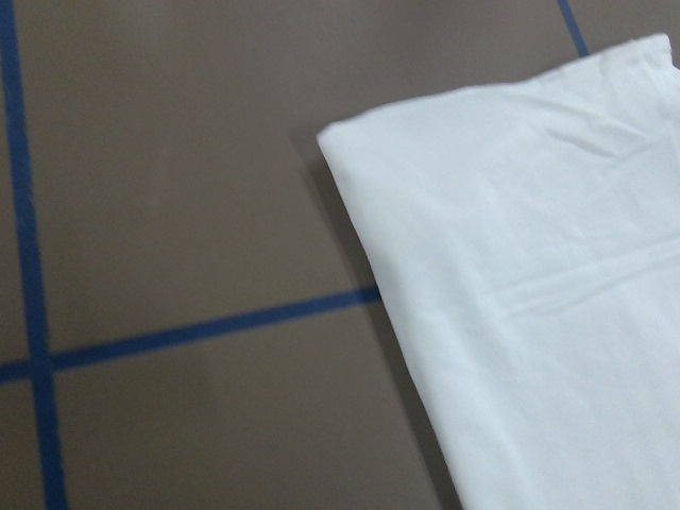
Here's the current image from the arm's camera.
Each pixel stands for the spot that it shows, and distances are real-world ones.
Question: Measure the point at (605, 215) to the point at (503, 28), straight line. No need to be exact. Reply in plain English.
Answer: Approximately 16 cm.

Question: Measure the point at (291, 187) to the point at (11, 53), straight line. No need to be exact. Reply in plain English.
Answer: Approximately 17 cm.

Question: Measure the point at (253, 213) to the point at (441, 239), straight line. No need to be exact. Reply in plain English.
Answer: Approximately 11 cm.

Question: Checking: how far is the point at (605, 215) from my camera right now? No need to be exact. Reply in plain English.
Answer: Its depth is about 34 cm.

